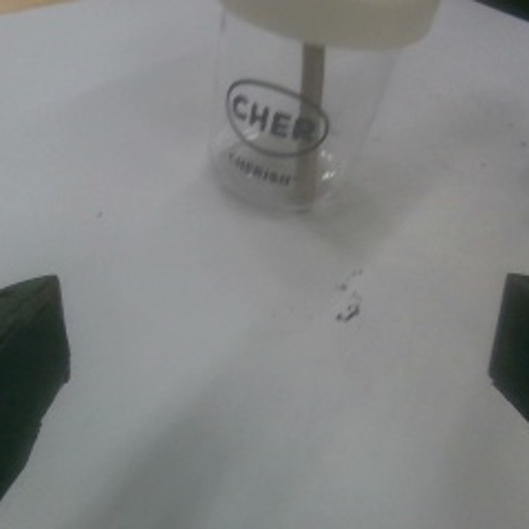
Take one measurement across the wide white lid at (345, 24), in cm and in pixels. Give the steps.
True span ≈ 6.3 cm
Opposite edges: (252, 24), (430, 24)
Span in the image = 430 − 252 = 178 px
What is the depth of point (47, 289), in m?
0.089
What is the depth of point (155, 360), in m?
0.168
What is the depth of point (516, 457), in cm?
16.2
